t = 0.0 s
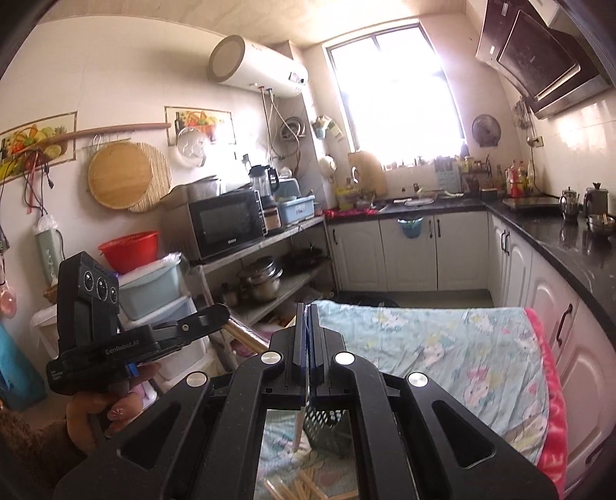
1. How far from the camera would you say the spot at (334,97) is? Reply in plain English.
About 2.04 m.
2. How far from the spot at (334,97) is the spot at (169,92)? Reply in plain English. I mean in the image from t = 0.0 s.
About 1.62 m apart.
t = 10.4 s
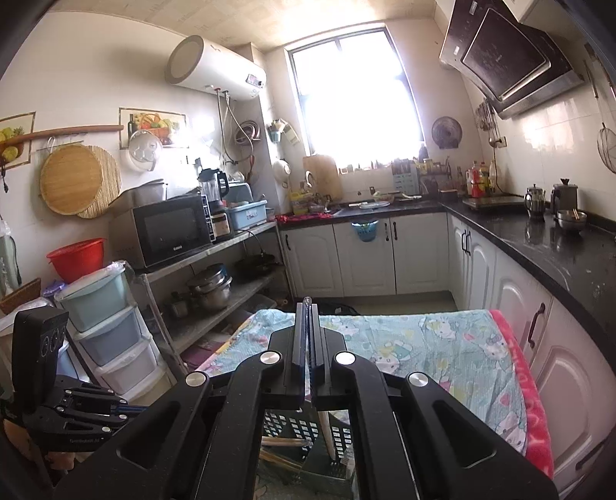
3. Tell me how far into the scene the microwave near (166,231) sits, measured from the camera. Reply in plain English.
Roughly 0.92 m.
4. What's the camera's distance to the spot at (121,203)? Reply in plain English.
The depth is 0.82 m.
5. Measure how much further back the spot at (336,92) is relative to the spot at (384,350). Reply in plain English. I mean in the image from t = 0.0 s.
Just about 1.47 m.
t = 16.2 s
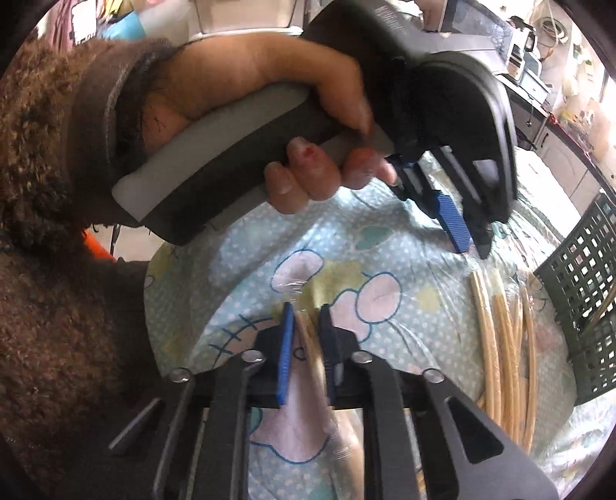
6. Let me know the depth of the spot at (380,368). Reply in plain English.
Approximately 0.07 m.
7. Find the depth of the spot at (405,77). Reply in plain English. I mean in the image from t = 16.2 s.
Estimated at 0.06 m.
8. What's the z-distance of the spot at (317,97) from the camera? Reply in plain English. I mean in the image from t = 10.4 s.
Estimated at 2.04 m.
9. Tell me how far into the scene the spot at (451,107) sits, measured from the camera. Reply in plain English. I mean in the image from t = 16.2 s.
Looks like 0.06 m.
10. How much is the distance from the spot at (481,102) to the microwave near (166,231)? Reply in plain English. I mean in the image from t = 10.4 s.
The distance is about 2.36 m.
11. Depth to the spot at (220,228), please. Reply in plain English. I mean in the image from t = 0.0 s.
1.05 m from the camera.
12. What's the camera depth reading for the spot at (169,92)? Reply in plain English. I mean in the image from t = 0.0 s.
About 1.09 m from the camera.
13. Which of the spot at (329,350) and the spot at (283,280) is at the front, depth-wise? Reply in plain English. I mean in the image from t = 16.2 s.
I'd say the spot at (329,350).
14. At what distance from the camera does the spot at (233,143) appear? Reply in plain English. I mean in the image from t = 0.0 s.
Around 1.58 m.
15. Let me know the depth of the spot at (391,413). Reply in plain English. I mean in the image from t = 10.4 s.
About 0.05 m from the camera.
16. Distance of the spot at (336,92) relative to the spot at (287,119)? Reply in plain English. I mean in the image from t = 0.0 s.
Just about 0.64 m.
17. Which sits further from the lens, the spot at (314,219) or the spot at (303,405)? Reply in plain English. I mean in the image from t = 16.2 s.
The spot at (314,219) is further away.
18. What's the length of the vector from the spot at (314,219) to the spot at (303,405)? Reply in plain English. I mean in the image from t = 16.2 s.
Roughly 0.13 m in a straight line.
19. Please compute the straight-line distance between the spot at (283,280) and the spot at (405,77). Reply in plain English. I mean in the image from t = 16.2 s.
About 0.13 m apart.
